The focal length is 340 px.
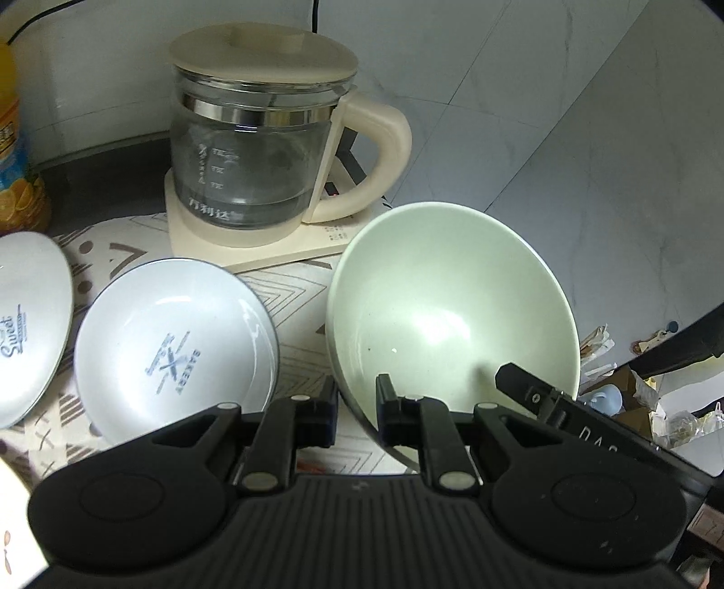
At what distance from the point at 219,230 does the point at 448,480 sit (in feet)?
0.91

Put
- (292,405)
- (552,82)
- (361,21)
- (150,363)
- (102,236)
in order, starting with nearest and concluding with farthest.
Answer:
1. (292,405)
2. (150,363)
3. (102,236)
4. (361,21)
5. (552,82)

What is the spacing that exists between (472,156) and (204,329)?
2.110 feet

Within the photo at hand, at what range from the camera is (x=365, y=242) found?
0.558 feet

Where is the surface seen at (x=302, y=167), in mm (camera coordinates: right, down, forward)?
(-44, -108, 253)

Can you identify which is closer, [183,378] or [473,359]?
[473,359]

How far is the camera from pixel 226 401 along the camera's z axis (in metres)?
0.25

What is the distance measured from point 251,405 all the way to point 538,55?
69.6 cm

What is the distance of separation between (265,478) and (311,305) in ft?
0.88

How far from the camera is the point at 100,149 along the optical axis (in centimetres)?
28.1

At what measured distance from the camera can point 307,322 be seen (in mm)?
314

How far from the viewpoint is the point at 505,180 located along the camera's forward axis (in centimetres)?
81.3

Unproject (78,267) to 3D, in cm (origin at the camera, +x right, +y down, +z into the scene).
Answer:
(-28.3, -3.5, 25.2)

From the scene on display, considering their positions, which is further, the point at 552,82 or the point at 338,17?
the point at 552,82

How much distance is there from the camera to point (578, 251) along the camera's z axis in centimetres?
70.9

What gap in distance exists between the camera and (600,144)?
57.1 centimetres

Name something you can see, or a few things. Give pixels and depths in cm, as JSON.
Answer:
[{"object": "counter", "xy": [294, 290], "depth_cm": 32.6}, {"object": "pale green bowl", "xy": [453, 313], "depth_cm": 21.6}]

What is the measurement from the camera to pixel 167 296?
0.862ft
